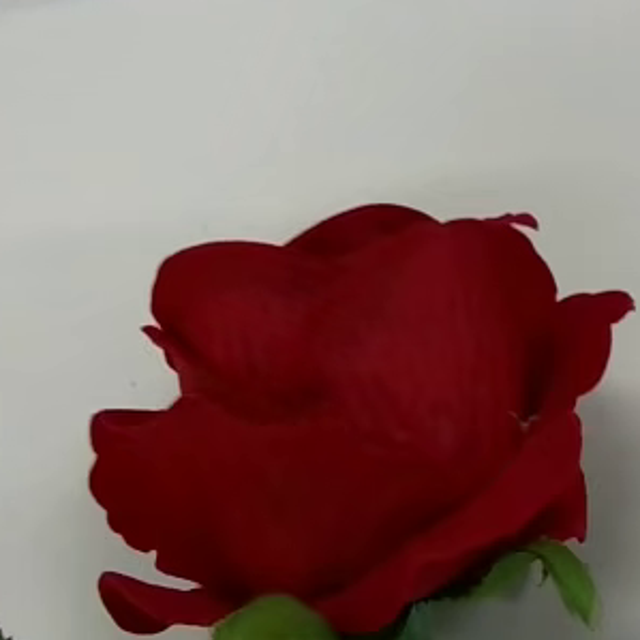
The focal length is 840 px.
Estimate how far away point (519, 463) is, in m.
0.114
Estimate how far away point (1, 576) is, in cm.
17.7
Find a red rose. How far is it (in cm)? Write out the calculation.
Location: (360, 418)
Opposite edges: (95, 419), (576, 419)
Size in pixels = 576 − 95 = 481 px
True size ≈ 6.4 cm
Depth = focal length × true size ÷ size in pixels = 840 × 6.4 ÷ 481 = 11.2 cm
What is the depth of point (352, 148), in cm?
20.5
